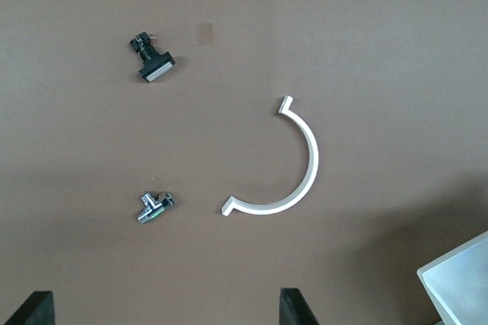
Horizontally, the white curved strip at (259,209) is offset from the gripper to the right.
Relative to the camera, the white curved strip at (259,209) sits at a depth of 55.9cm.
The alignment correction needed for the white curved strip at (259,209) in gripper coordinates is 10.7cm right and 5.3cm down.
